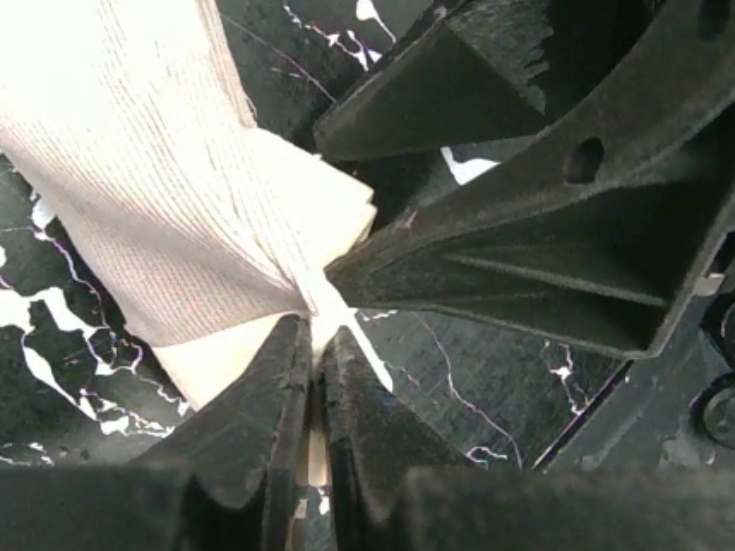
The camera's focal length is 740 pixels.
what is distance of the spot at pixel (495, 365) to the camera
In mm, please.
That's 277 millimetres.
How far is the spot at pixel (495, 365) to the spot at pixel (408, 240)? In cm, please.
Somewhere around 12.7 centimetres.
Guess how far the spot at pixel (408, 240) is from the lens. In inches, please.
Estimated at 6.4 inches.
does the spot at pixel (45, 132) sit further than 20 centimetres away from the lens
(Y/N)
N.
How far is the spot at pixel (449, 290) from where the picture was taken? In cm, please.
It's 17.8 centimetres away.
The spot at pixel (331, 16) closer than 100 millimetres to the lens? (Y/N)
N.
